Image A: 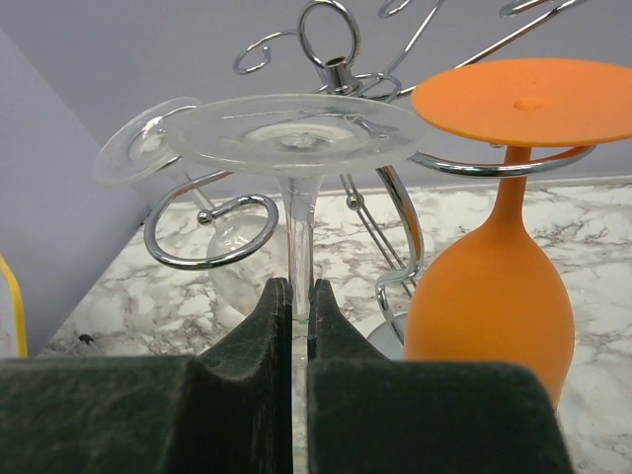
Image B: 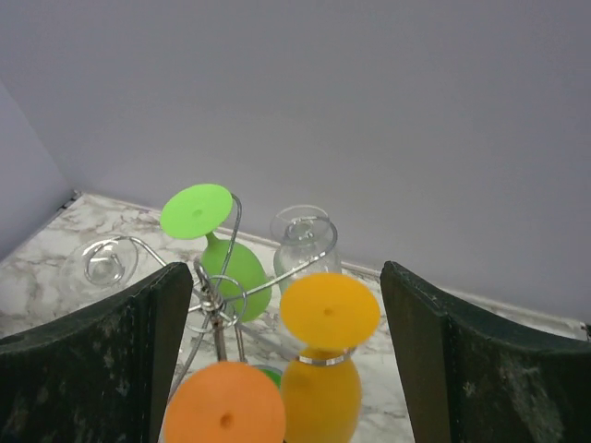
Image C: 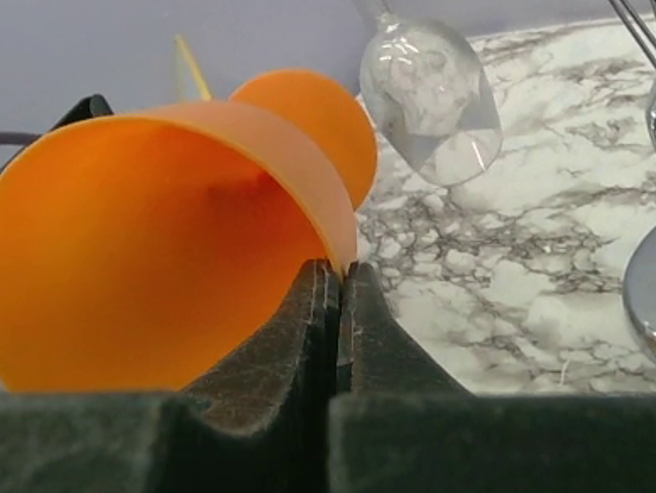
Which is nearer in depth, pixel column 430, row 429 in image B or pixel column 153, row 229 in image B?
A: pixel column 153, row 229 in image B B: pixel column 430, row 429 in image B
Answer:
B
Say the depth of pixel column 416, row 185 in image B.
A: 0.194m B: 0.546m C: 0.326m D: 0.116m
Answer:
B
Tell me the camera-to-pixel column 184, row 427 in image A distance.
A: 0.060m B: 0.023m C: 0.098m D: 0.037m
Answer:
D
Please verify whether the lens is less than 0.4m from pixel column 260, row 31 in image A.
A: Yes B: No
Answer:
B
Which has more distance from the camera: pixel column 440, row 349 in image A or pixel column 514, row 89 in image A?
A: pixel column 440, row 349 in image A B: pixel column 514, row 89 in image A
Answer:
A
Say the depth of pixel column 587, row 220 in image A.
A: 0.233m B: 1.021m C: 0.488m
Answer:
C
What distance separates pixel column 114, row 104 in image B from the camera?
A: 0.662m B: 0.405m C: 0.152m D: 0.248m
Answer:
A
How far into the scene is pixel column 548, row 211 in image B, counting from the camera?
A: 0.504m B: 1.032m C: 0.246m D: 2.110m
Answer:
A
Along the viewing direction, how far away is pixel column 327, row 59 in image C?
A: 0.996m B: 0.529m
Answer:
A
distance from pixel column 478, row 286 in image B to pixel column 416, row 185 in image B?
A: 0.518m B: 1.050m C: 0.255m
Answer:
C
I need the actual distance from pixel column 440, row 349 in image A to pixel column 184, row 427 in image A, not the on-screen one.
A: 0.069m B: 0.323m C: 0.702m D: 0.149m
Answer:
D
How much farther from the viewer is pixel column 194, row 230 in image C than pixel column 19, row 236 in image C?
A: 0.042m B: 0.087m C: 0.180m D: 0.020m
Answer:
A
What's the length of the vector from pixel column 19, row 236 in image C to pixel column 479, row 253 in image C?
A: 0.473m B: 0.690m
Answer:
A
